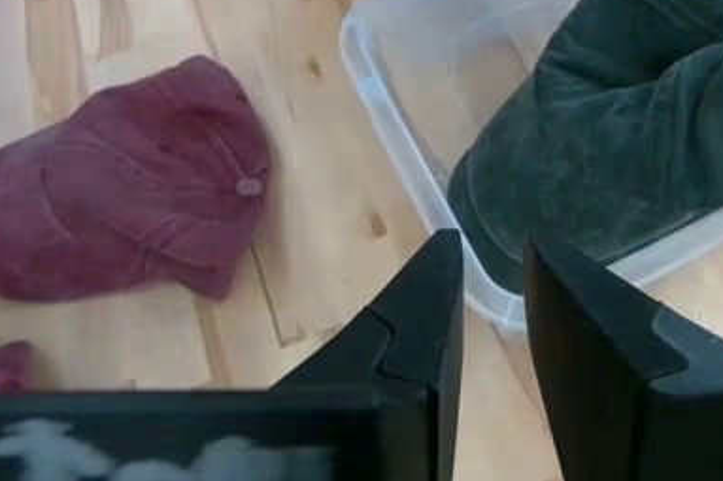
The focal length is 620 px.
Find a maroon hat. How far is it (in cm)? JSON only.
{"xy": [110, 206], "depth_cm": 36.4}
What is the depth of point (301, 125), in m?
0.458
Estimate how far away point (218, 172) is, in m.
0.414
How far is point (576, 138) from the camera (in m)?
0.295
